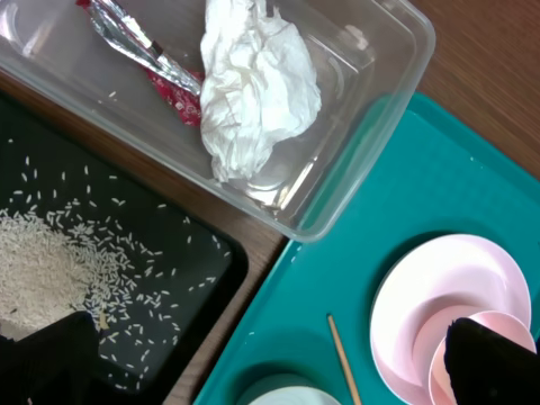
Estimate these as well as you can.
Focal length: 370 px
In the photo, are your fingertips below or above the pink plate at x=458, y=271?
Below.

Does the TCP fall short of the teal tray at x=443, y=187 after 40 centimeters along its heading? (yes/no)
No.

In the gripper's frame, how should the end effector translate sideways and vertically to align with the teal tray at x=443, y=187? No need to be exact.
Right by 18 centimeters / down by 8 centimeters.

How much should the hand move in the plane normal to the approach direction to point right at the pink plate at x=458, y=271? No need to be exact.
Right by 20 centimeters / down by 16 centimeters.

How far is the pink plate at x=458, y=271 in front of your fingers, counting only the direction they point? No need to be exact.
25 centimeters.

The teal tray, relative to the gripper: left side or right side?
Right.

